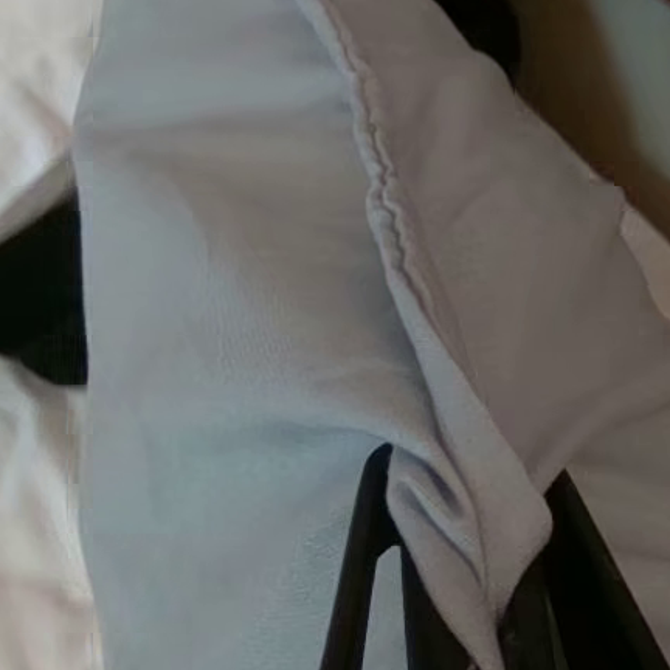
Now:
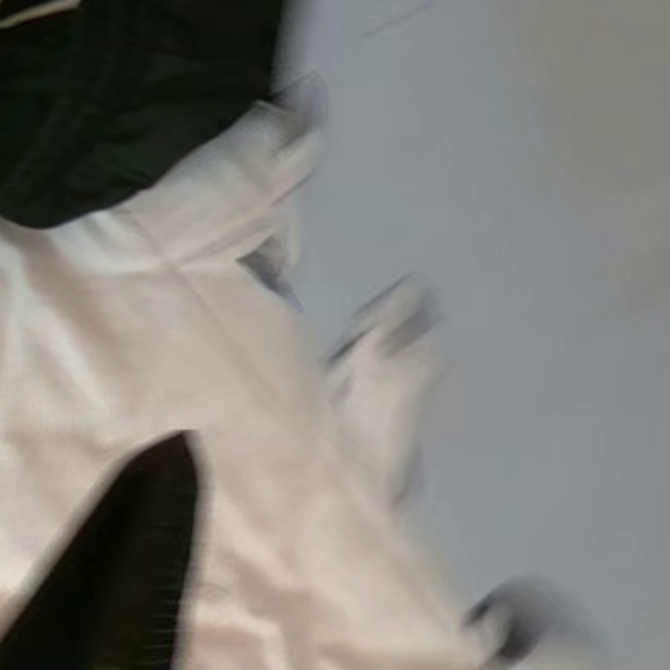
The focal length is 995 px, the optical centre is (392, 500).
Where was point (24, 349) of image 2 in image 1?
[15, 494]
